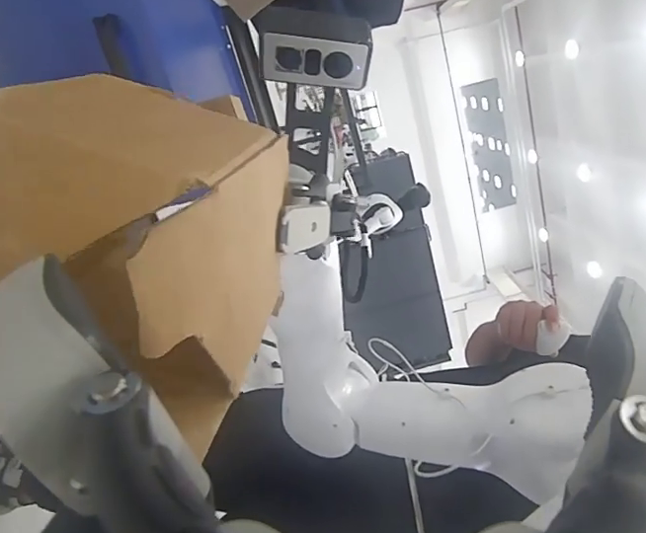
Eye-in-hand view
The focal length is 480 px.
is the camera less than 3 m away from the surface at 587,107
No
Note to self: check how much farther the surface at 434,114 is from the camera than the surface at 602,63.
~1.35 m
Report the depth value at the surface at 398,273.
~3.99 m
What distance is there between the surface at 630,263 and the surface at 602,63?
~2.58 m
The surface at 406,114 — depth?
~6.83 m
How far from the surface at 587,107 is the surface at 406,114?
~2.49 m
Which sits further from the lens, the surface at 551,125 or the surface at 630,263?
The surface at 551,125
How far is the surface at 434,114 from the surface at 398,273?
~3.84 m
